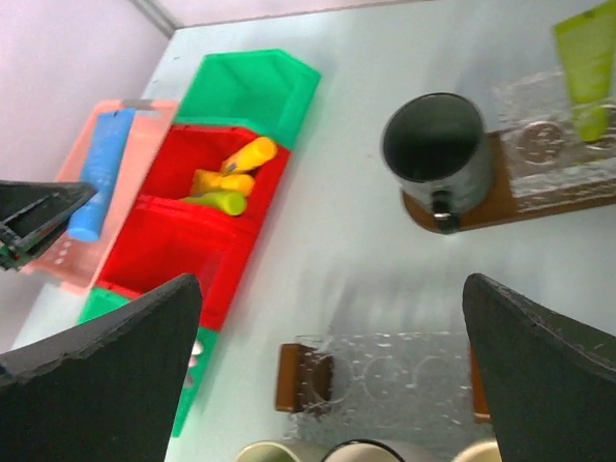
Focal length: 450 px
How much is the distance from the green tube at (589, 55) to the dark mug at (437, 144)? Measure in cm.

15.8cm.

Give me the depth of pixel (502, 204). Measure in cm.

41.5cm.

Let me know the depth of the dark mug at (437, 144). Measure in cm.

44.0cm.

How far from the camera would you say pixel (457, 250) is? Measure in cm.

44.5cm.

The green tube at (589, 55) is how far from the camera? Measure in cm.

30.5cm.

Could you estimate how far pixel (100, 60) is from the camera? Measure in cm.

83.6cm.

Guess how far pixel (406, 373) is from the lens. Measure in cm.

42.4cm.

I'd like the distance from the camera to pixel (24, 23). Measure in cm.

72.8cm.

